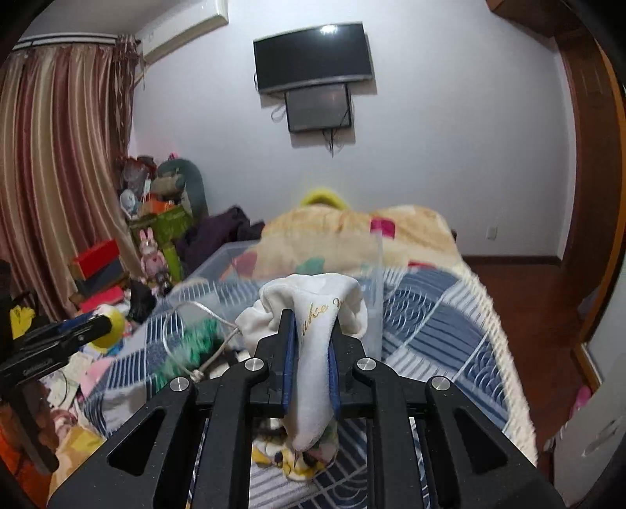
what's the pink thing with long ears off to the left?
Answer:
It's a pink rabbit figure.
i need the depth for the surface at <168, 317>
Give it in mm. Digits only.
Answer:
366
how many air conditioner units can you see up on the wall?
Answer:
There is one.
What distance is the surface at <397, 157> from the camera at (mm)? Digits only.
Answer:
1357
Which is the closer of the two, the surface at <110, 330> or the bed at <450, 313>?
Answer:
surface at <110, 330>
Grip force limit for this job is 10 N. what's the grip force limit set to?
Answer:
10 N
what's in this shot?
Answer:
A gripper holds a bunched white cloth over a cluttered bed in a bedroom with striped curtains and a screen high on the wall.
